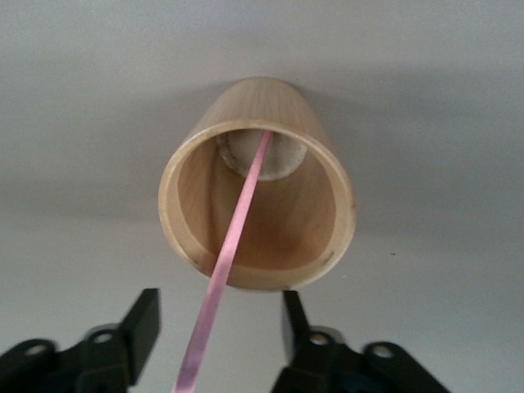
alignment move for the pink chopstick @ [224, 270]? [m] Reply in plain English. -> Just 0.002 m right and 0.022 m up.
